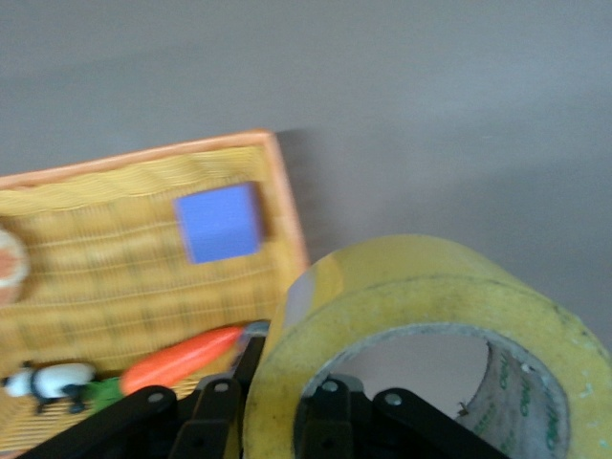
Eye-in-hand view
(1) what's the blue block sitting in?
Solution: The blue block is in the woven yellow basket.
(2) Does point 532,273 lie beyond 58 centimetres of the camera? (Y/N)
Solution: N
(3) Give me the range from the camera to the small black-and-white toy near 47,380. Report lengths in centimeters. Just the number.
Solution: 40
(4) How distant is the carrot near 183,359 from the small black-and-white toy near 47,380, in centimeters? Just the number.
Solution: 15
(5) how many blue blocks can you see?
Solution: There is one blue block.
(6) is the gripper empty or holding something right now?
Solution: It's holding something.
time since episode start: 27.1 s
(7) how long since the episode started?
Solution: 27.1 s
